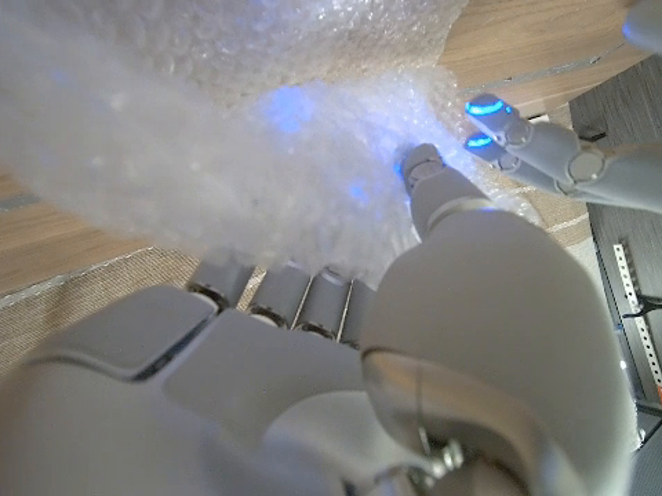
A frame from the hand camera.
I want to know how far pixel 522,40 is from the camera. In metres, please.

0.271 metres.

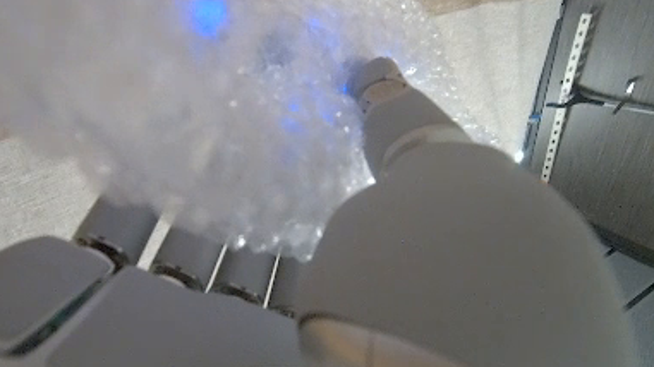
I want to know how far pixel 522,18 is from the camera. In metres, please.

0.852 metres.

